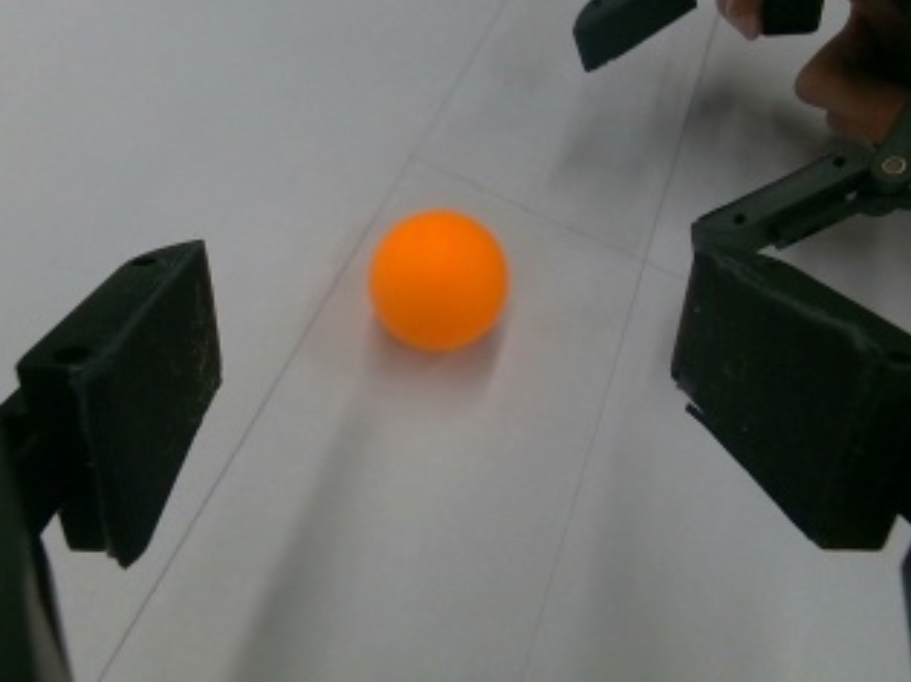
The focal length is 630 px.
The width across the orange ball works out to 4 centimeters.
